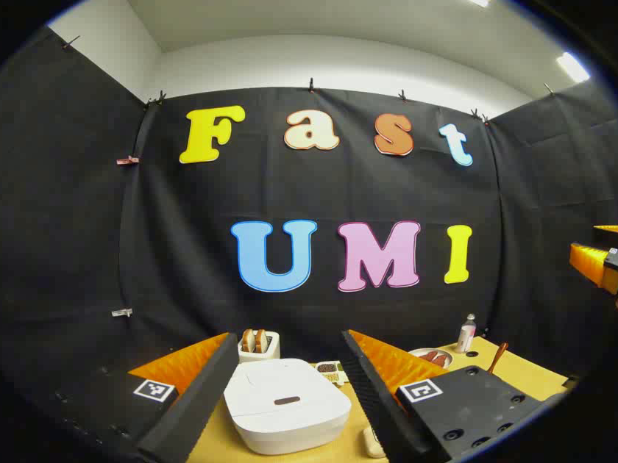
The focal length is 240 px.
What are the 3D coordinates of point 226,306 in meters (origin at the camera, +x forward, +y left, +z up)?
(0.861, 0.327, -0.344)

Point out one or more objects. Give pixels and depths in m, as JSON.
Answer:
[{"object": "toaster", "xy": [258, 345], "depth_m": 0.654}, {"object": "white rice cooker", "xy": [285, 406], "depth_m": 0.440}]

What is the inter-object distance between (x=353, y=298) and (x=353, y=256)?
0.617ft

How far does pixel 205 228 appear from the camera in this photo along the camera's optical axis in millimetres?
862

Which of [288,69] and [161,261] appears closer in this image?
[161,261]

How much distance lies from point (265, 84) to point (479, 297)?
160.7 centimetres

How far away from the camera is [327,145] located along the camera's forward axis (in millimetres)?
927

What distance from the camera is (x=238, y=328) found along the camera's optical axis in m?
0.862

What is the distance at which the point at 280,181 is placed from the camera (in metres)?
0.899

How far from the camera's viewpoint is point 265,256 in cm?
87.8

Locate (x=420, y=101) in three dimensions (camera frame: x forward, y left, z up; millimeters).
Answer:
(1017, -647, 818)

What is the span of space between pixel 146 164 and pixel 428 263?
4.373 feet

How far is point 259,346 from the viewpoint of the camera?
65.2 cm

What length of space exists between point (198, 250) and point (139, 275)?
0.316m

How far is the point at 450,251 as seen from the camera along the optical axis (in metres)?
0.917

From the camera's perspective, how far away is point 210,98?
2.885 feet

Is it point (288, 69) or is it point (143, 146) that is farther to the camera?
point (288, 69)
